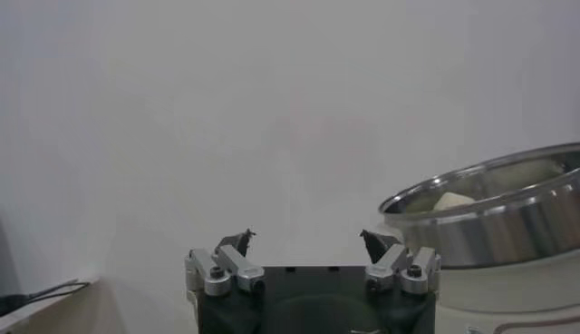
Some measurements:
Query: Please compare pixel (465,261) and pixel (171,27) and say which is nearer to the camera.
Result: pixel (465,261)
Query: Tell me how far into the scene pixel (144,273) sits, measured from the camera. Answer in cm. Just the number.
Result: 62
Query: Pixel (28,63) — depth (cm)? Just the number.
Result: 61
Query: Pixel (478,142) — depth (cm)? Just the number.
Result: 61
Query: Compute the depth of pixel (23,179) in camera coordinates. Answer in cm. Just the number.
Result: 62
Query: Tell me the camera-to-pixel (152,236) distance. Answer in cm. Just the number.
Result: 62
